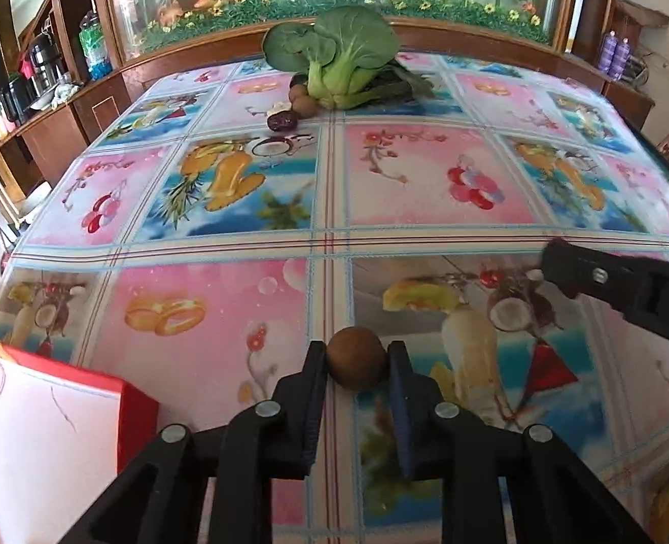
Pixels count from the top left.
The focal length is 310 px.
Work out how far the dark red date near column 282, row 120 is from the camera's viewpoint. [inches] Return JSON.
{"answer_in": 9.0}
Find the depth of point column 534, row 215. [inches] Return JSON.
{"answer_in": 6.7}
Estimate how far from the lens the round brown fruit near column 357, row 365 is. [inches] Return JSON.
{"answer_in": 4.0}
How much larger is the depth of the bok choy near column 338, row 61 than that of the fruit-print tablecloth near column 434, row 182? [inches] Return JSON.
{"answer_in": 1.3}
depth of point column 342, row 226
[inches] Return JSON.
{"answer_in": 6.7}
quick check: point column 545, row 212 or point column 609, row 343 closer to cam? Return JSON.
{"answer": "point column 609, row 343"}
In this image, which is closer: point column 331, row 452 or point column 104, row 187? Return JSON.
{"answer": "point column 331, row 452"}
